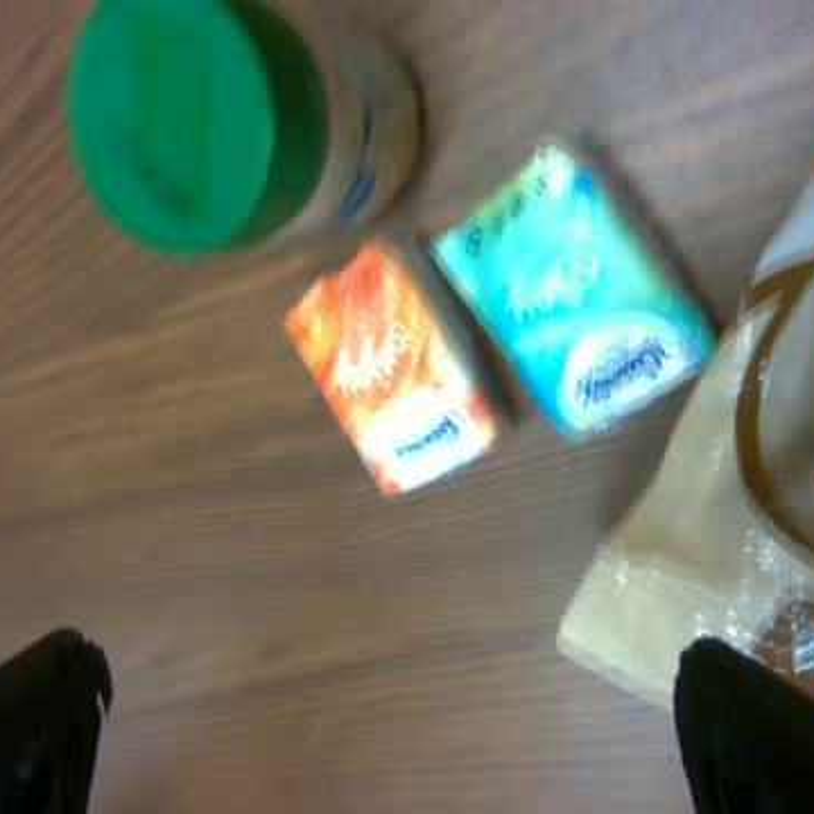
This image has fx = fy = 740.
Q: If you covered the half of the photo that does show the green packet at [555, 270], which half would stay visible, left or right?
A: Left.
Q: If this photo were rotated 90 degrees clockwise, would the green packet at [555, 270] be above or below the green-lidded jar?
A: Below.
Q: Suppose you stand behind the camera facing the same way. Which shoulder, right or left, is the green-lidded jar closer to?
A: Left.
